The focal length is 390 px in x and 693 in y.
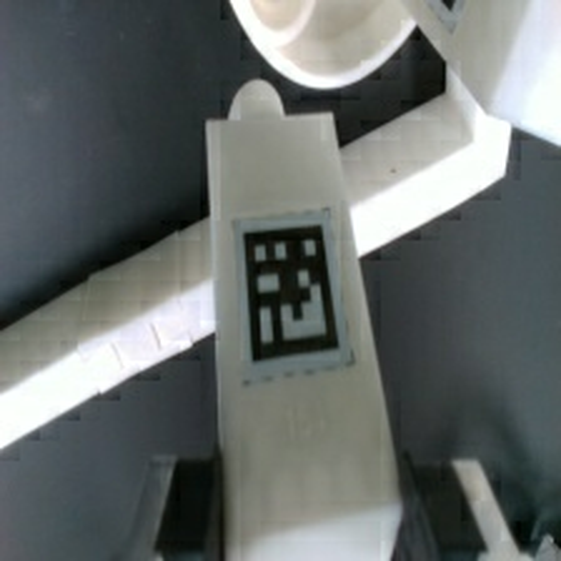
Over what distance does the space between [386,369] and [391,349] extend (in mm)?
12

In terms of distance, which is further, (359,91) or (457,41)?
(359,91)

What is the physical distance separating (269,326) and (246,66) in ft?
0.403

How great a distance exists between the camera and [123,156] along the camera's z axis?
0.193 meters

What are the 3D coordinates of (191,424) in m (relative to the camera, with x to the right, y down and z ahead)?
(-0.065, 0.059, 0.278)

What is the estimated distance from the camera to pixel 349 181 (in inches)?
8.01

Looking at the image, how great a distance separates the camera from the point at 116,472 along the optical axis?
281 millimetres

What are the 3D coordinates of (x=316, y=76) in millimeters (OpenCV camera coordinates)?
(14, -48, 167)

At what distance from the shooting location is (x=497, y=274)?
0.279 meters

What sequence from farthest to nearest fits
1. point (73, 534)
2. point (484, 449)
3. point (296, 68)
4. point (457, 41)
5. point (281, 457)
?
1. point (484, 449)
2. point (73, 534)
3. point (296, 68)
4. point (457, 41)
5. point (281, 457)

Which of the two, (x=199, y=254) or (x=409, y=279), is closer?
(x=199, y=254)

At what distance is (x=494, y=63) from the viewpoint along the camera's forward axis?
11.0 centimetres

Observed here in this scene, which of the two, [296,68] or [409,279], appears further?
[409,279]

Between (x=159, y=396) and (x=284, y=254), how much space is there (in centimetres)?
19.7

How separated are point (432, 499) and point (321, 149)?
54 mm

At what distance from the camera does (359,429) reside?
7.8 centimetres

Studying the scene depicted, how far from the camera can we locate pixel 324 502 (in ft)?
0.238

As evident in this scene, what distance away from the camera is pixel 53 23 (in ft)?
0.543

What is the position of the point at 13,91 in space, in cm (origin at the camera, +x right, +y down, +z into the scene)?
(-11.8, -4.5, 17.3)

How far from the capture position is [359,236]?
0.202 meters

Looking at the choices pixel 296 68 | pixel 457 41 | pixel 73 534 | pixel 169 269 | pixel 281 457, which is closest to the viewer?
pixel 281 457

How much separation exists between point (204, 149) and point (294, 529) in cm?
15.0

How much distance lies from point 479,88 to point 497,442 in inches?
12.21
